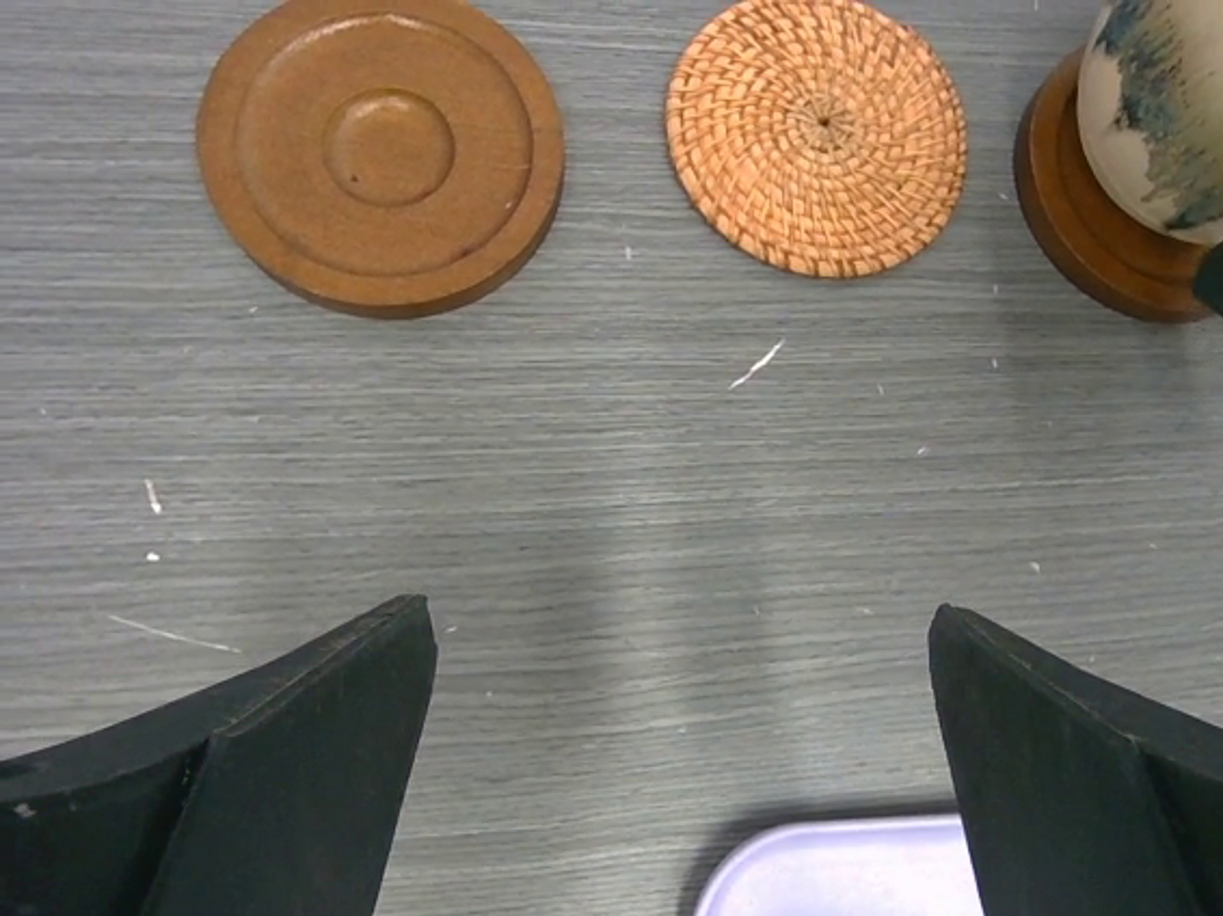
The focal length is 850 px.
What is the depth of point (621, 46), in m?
0.29
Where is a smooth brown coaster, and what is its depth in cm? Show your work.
Pixel: (1131, 268)
Opposite edges: (1031, 103), (1169, 320)
Span in pixels = sqrt((1169 - 1031)^2 + (320 - 103)^2) = 257 px
Actual span: about 9.1 cm
Distance from the camera = focal length * actual span / span in pixels = 850 * 9.1 / 257 = 30.1 cm
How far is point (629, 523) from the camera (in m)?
0.26
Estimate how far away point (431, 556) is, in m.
0.25
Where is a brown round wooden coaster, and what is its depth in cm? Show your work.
Pixel: (381, 152)
Opposite edges: (199, 158), (562, 158)
Span in pixels = 562 - 199 = 363 px
Actual span: about 10.8 cm
Distance from the camera = focal length * actual span / span in pixels = 850 * 10.8 / 363 = 25.3 cm
